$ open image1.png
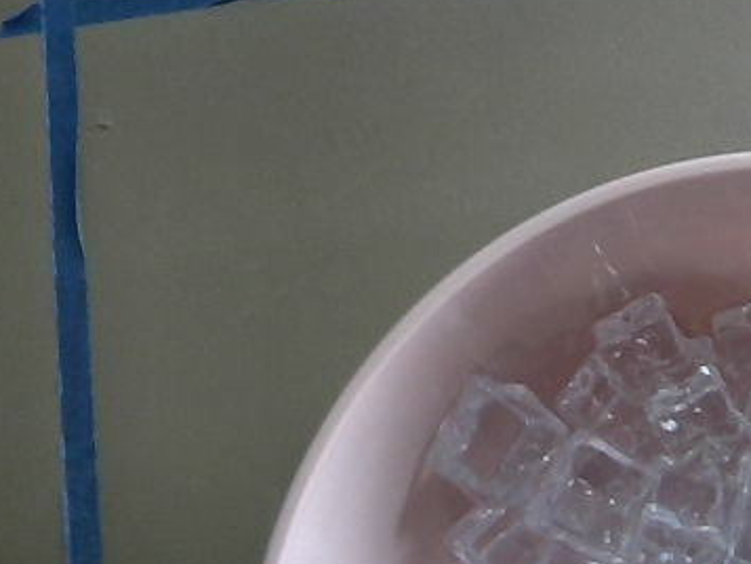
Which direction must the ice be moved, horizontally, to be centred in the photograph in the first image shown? left
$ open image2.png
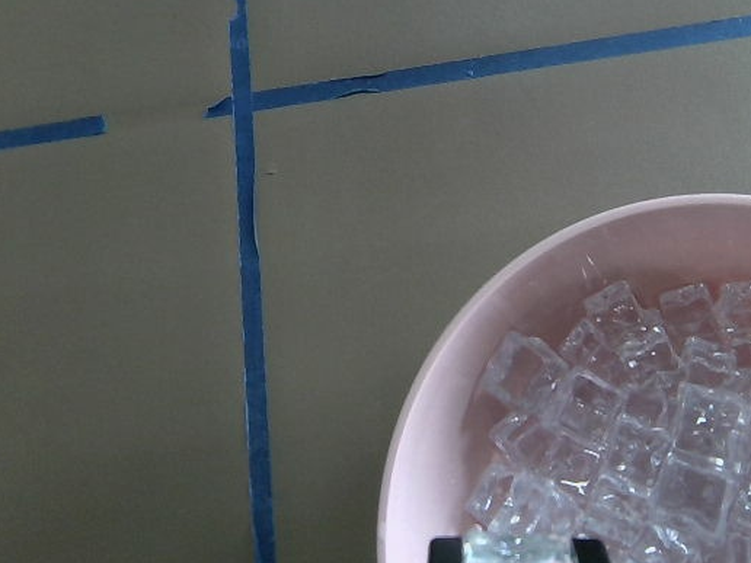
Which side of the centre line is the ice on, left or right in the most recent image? right
